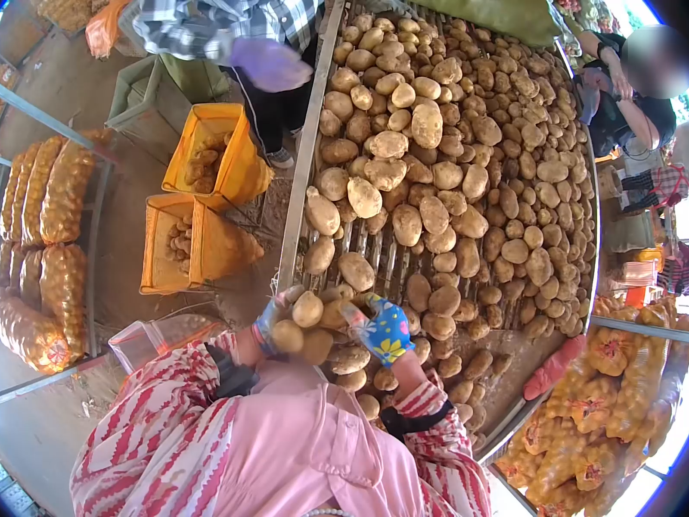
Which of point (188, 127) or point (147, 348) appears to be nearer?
point (188, 127)

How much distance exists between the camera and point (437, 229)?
1.558ft

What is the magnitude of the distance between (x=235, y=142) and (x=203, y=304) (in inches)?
32.51

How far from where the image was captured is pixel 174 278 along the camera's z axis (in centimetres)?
87.4

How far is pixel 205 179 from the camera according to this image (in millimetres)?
843

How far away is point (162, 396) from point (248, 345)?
0.569 feet

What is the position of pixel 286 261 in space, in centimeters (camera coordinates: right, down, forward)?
(-10.1, 0.5, 45.7)

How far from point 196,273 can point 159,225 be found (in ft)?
0.909

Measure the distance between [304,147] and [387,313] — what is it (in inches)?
12.86

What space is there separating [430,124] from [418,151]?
74mm

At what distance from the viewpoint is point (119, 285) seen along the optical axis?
1.075m

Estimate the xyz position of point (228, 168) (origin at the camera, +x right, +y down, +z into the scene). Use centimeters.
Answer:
(-33.5, -26.4, 68.5)

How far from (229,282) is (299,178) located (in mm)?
904

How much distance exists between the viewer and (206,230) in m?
0.727

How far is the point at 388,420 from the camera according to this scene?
1.228 ft

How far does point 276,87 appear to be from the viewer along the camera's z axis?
418 millimetres

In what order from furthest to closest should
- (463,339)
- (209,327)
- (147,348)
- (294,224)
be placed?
(209,327) → (147,348) → (463,339) → (294,224)

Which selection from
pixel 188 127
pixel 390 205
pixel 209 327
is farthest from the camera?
pixel 209 327

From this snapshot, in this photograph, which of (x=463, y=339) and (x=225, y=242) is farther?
(x=225, y=242)

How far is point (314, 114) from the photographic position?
46.1cm

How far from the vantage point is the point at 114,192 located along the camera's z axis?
1078 millimetres

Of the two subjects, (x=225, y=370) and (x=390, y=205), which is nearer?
(x=225, y=370)

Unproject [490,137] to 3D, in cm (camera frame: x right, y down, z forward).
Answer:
(34.3, -27.4, 49.7)
